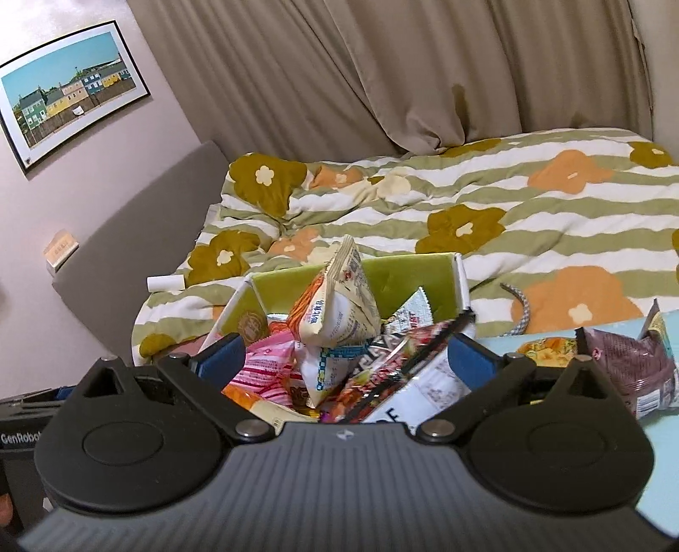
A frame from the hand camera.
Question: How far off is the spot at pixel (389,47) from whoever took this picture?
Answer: ~38 in

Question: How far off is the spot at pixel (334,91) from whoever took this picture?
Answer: ~47 in

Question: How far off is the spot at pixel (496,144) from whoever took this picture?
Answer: ~38 in

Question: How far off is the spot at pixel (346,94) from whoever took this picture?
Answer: ~47 in

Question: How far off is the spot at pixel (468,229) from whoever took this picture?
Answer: ~29 in

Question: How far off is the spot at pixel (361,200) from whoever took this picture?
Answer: ~40 in

